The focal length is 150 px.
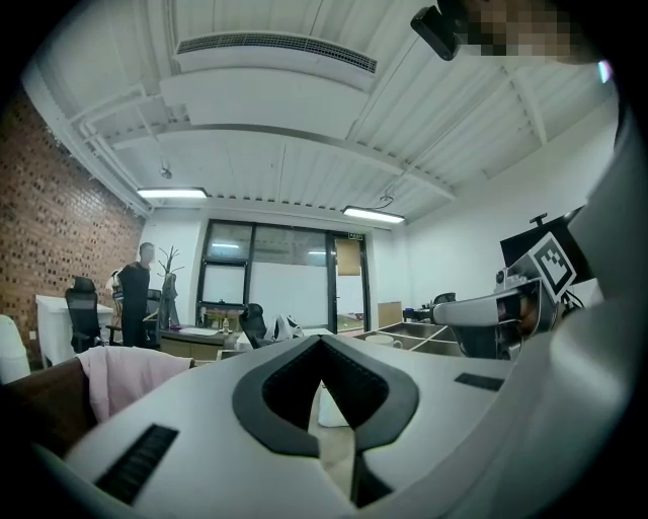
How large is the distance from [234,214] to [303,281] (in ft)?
6.636

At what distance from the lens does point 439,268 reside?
302.7 centimetres

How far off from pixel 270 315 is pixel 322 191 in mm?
2596

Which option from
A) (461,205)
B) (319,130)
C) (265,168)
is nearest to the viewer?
(319,130)

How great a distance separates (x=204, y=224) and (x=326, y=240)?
2697mm

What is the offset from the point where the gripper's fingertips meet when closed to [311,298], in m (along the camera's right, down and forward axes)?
(-0.261, 0.833, 3.096)

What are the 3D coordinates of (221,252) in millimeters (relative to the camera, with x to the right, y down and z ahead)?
(-2067, -86, 2780)

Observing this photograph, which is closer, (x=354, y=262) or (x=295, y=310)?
(x=295, y=310)

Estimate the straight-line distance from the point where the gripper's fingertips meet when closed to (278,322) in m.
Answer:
1.855

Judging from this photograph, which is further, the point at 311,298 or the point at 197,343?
the point at 311,298

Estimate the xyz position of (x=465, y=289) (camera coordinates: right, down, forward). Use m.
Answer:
(2.893, 0.659, 2.433)

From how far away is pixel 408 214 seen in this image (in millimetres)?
3634

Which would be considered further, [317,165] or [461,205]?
[461,205]

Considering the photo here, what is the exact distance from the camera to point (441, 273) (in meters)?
2.971

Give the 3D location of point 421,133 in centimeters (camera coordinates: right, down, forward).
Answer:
(125.9, -158.6, 144.0)

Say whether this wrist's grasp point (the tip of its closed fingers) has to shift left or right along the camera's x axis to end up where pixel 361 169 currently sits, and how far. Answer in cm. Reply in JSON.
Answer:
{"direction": "right", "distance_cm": 59.9}

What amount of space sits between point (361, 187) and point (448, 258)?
8.083 feet

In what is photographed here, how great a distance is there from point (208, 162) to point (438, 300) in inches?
143.03

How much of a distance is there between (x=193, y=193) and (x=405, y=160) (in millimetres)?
3086

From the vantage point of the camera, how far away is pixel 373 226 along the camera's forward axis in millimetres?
3924

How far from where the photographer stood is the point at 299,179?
2.374 metres

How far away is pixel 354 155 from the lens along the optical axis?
1.660 m

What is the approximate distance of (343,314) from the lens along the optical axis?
337.1cm

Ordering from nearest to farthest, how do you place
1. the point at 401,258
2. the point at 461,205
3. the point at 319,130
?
the point at 319,130 → the point at 461,205 → the point at 401,258

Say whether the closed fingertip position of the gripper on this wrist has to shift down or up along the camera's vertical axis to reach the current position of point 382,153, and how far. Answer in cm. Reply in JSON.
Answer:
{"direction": "up", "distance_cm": 149.8}

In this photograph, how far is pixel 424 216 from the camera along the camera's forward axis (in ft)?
11.391

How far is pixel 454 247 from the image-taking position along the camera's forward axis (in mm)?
2733
